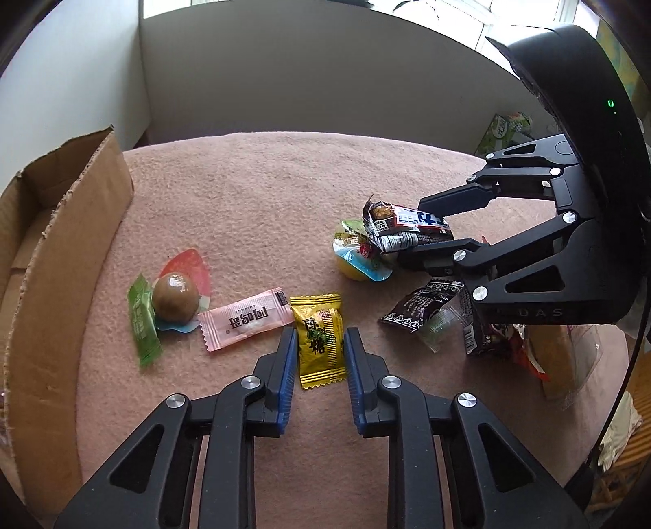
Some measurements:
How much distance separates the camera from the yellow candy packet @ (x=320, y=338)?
4.7 in.

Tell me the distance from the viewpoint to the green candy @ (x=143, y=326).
4.0 in.

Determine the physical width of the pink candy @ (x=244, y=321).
0.7 in.

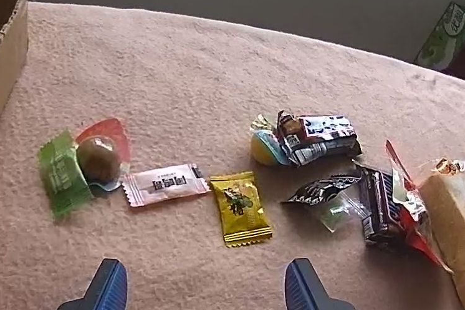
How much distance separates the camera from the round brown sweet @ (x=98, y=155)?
8.0 in.

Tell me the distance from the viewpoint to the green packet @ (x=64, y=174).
7.7 in.

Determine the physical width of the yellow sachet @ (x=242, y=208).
1.0 in.

